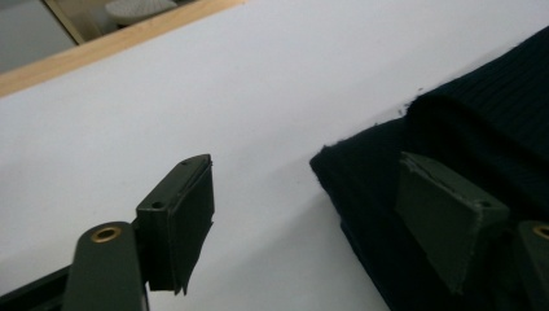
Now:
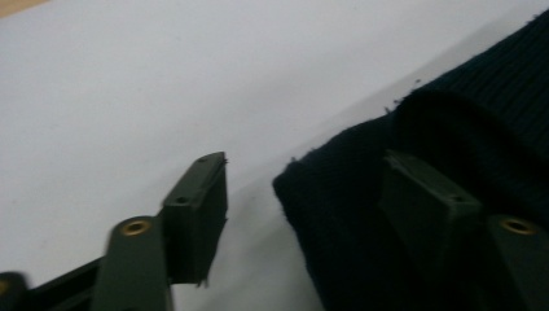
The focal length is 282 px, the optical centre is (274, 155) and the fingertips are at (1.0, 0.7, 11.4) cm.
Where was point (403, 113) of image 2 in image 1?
[412, 114]
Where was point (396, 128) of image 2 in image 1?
[408, 131]
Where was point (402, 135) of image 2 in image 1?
[413, 137]
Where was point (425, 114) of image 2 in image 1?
[430, 115]
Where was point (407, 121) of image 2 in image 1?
[416, 123]
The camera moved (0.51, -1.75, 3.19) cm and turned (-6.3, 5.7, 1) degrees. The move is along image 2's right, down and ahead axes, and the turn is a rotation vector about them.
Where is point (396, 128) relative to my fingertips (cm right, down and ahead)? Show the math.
In image 1: (408, 131)
Lens distortion: small
Corrected for the turn = (408, 131) rotated by (6.3, -5.7, -1) degrees = (376, 99)
Parallax in y = 99 - 128 = -29 px
Pixels from centre = 99 - 155 = -56 px
Depth = (focal length · move down - pixels from centre · move ahead) / parallax = (282 · (-1.75) - (-56) · 3.19) / (-29) = (-493.5 - (-178.64)) / (-29) = -314.86 / (-29) = 10.9 cm
Right of the camera = (x - centre x) · depth / focal length = (396 - 274) · 10.9 / 282 = 4.7 cm
Down from the camera = (y - centre y) · depth / focal length = (128 - 155) · 10.9 / 282 = -1.0 cm
From the fingertips = (right, down, depth) - fingertips = (4.7, -1.0, 10.9) - (1.0, 0.7, 11.4) = (3.7, -1.7, -0.5) cm
Between the fingers? no
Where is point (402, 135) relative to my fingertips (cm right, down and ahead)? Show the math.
In image 1: (413, 137)
Lens distortion: small
Corrected for the turn = (413, 137) rotated by (6.3, -5.7, -1) degrees = (381, 105)
Parallax in y = 105 - 135 = -30 px
Pixels from centre = 105 - 155 = -50 px
Depth = (focal length · move down - pixels from centre · move ahead) / parallax = (282 · (-1.75) - (-50) · 3.19) / (-30) = (-493.5 - (-159.5)) / (-30) = -334 / (-30) = 11.1 cm
Right of the camera = (x - centre x) · depth / focal length = (402 - 274) · 11.1 / 282 = 5.0 cm
Down from the camera = (y - centre y) · depth / focal length = (135 - 155) · 11.1 / 282 = -0.8 cm
From the fingertips = (right, down, depth) - fingertips = (5.0, -0.8, 11.1) - (1.0, 0.7, 11.4) = (4.0, -1.5, -0.3) cm
Between the fingers? maybe
